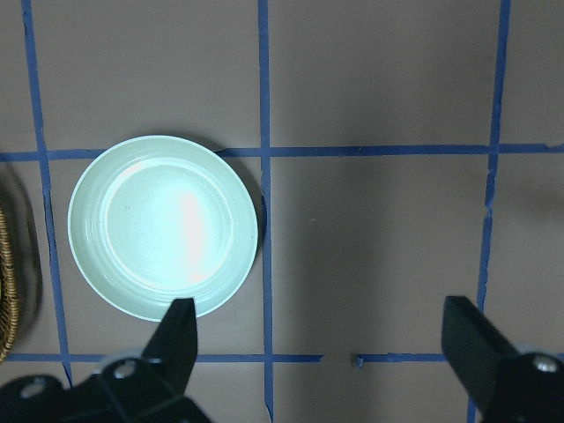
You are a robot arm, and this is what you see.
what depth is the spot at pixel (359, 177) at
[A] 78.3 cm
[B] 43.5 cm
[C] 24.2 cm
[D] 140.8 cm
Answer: B
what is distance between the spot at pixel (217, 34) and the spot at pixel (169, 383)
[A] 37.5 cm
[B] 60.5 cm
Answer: A
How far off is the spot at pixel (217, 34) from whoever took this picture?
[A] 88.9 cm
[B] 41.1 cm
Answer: B
